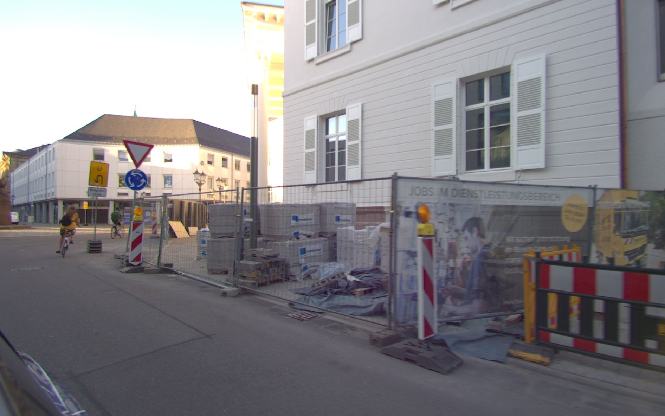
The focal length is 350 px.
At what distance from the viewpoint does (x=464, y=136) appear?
10.2 m

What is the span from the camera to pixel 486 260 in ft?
15.4

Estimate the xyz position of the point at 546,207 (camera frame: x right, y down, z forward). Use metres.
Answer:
(3.02, -0.01, 5.00)

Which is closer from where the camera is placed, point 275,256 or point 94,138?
point 275,256

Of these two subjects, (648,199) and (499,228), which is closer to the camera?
(499,228)

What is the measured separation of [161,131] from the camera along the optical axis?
56.5 meters

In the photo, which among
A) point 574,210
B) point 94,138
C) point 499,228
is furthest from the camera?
point 94,138

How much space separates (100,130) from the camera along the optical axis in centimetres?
5372

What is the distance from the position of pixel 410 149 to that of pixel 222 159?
2096 inches

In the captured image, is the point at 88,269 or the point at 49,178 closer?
the point at 88,269

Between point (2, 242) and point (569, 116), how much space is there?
22.8 meters

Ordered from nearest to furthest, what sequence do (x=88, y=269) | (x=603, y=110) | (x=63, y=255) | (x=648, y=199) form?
(x=648, y=199), (x=603, y=110), (x=88, y=269), (x=63, y=255)

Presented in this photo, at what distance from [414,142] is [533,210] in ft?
21.0

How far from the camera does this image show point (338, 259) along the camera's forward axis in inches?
358

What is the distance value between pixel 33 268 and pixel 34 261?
1713 millimetres

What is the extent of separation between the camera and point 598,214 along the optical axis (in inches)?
211

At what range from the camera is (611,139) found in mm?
7745

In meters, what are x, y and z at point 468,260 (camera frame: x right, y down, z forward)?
(1.75, 0.65, 4.55)

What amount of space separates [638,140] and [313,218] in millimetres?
7438

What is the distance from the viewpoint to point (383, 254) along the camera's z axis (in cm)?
736

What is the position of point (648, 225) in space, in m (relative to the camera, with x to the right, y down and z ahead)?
(5.83, 0.32, 6.55)

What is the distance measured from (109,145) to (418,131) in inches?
2139

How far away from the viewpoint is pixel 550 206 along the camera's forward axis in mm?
5044
